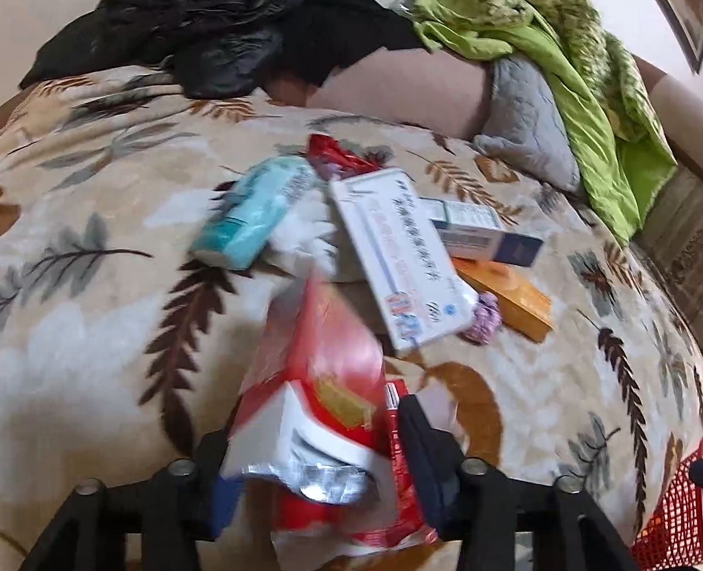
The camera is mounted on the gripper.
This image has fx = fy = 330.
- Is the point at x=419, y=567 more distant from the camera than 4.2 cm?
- yes
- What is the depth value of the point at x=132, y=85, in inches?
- Maybe 14.0 in.
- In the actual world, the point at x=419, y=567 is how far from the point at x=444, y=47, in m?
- Around 0.816 m, point to point.
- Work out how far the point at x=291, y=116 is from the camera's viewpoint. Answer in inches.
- Its depth is about 17.3 in.
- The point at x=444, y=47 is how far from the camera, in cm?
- The point at x=444, y=47 sits about 57.2 cm away.
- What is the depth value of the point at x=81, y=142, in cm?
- The camera is 25.5 cm from the point at x=81, y=142.
